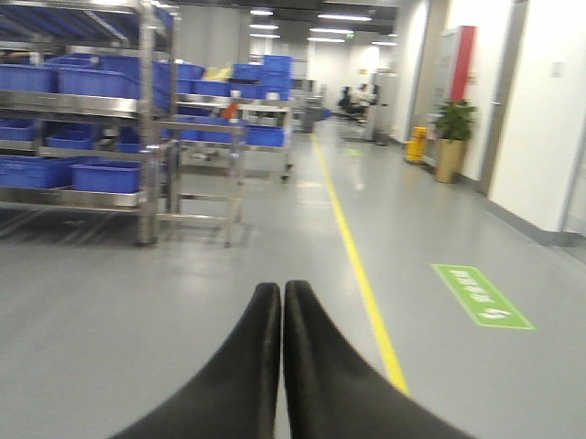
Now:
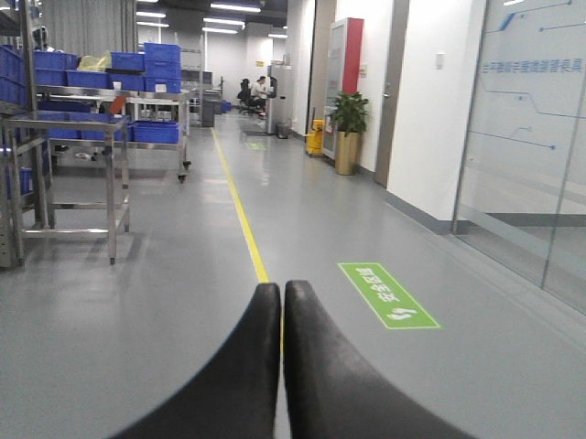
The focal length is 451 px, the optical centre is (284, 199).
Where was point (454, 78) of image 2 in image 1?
[567, 86]
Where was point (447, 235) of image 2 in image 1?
[552, 246]
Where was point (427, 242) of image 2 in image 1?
[529, 252]
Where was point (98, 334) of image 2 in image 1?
[218, 301]
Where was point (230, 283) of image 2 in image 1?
[328, 272]
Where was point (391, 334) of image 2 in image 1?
[482, 331]
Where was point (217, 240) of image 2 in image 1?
[316, 235]
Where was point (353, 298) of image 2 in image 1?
[446, 296]
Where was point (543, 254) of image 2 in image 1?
out of view
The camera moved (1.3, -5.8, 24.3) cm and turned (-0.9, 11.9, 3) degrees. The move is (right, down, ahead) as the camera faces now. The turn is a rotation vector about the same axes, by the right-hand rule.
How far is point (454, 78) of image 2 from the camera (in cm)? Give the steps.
Same point in image 1: (567, 86)
Lens distortion: small
Without the rotation = (567, 86) rotated by (0.9, -11.9, -3) degrees = (445, 79)
Shift in x = 445 - 454 = -9 px, too small to triangulate
Depth ≈ 327.0 cm
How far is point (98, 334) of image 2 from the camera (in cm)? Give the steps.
Same point in image 1: (218, 301)
Lens distortion: small
Without the rotation = (218, 301) rotated by (0.9, -11.9, -3) degrees = (124, 305)
Shift in y = 305 - 334 = -29 px
Pixels from centre = 305 - 199 = 106 px
Depth = (focal length × move down - pixels from centre × move ahead) / shift = (451 × (-5.8) - 106 × 24.3) / (-29) = (-2615.8 - 2575.8) / (-29) = -5191.6 / (-29) = 179.0 cm
